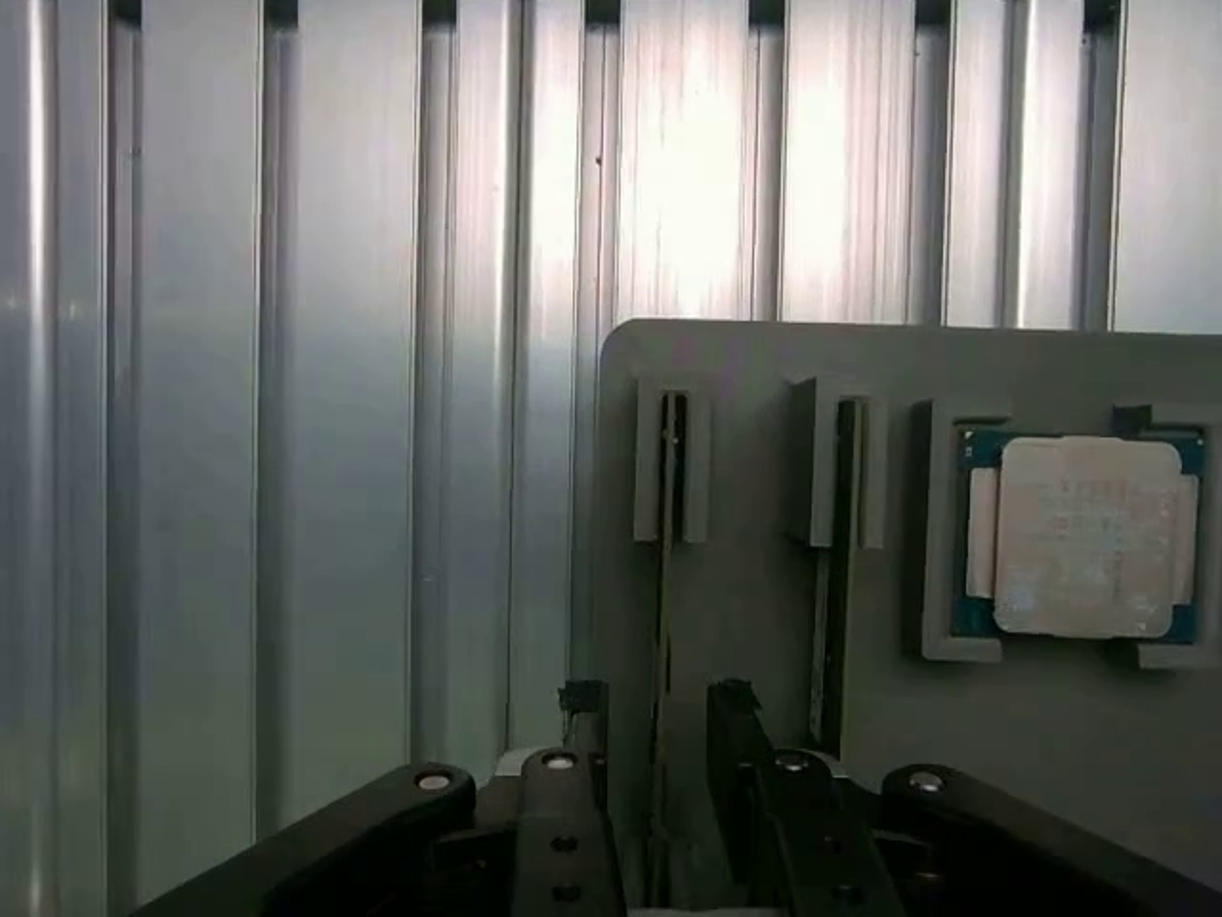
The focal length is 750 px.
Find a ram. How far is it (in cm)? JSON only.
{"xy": [663, 572], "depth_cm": 15.7}
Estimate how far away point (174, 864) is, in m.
0.187
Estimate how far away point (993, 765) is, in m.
0.174
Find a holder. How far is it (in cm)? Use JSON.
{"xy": [755, 591], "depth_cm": 17.6}
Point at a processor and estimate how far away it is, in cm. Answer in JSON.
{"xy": [1085, 535], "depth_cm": 15.9}
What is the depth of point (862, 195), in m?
0.179
